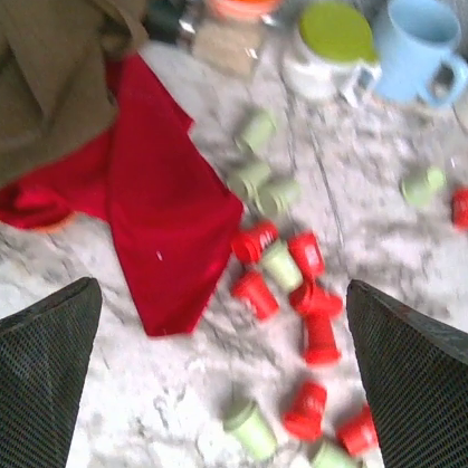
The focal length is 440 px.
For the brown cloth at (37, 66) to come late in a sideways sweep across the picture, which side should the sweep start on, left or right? right
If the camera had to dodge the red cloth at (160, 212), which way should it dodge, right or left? right
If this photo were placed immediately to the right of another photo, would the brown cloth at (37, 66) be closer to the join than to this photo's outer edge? yes
